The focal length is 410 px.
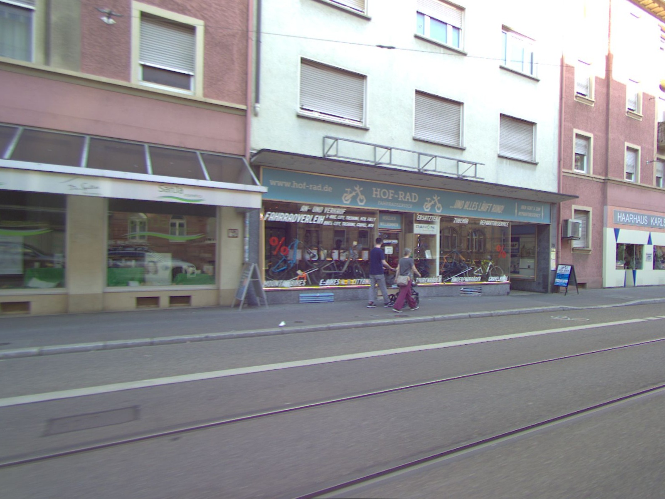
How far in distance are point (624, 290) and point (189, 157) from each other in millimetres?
16955

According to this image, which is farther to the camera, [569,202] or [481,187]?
[569,202]

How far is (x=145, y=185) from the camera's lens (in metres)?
8.27

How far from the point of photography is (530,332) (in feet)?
24.9

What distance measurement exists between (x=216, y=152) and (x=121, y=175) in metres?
2.65

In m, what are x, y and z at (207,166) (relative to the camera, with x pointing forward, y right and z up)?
(9.85, -2.93, 1.87)

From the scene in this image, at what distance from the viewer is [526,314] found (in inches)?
400

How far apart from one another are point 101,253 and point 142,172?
2.42 metres

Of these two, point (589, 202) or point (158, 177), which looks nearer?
point (158, 177)

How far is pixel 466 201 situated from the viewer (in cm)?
1423

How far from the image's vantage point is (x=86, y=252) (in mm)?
9118

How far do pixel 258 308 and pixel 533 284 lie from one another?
12.6 metres

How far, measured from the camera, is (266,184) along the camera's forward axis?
35.8 ft

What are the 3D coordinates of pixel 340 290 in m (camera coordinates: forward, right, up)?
(11.92, 0.23, -1.15)

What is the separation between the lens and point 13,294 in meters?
8.69

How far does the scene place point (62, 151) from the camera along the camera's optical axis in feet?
29.5

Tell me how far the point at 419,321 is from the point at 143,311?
6.08 m

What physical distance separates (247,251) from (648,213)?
21.1m

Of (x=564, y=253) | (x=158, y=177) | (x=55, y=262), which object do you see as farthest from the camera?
(x=564, y=253)

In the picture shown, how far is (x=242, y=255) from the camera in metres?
10.5

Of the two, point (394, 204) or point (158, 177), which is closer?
point (158, 177)

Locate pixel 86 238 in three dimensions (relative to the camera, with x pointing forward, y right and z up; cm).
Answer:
(909, -524, 23)

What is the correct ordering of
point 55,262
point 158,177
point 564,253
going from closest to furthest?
point 158,177, point 55,262, point 564,253
